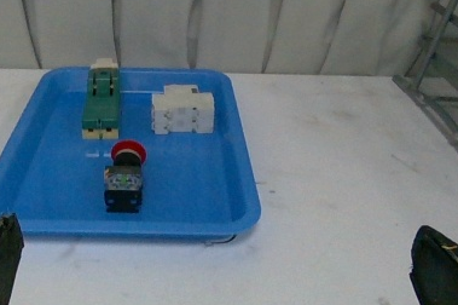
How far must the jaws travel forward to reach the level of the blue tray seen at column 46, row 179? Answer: about 34.2 centimeters
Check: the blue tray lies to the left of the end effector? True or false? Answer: true
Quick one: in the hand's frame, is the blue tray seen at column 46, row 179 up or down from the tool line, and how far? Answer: down by 24.7 centimeters
